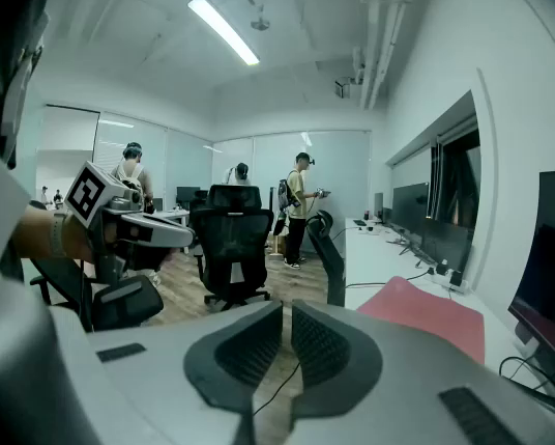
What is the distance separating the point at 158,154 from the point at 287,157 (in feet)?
8.097

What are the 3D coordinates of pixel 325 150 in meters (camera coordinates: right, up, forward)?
(0.858, 1.305, 2.621)

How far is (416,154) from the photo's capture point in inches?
52.73

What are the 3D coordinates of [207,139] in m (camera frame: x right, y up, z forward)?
(-1.692, 1.974, 3.378)

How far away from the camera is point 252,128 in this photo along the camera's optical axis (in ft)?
10.078

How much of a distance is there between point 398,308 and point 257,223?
2.880ft

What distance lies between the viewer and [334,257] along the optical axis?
3.285ft

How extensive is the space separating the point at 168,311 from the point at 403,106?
136.54 inches

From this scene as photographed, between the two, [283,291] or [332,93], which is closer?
[283,291]

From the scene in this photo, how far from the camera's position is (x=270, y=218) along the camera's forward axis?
42.22 inches

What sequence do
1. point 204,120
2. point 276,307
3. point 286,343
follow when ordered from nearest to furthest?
1. point 276,307
2. point 286,343
3. point 204,120

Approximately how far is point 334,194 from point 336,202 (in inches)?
5.97

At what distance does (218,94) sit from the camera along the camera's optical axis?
3.206 m

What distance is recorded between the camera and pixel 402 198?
980 mm

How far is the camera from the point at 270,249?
112.46 inches

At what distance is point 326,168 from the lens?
267.0 cm

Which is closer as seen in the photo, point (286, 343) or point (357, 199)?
point (286, 343)

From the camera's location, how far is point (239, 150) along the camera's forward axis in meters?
3.321

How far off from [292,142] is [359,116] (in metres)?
1.336

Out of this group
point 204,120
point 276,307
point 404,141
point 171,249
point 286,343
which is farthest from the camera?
point 204,120

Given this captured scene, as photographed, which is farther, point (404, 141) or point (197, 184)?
point (197, 184)

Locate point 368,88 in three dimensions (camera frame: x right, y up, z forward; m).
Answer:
(1.282, 1.976, 1.660)

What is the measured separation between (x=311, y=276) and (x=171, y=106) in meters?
3.965
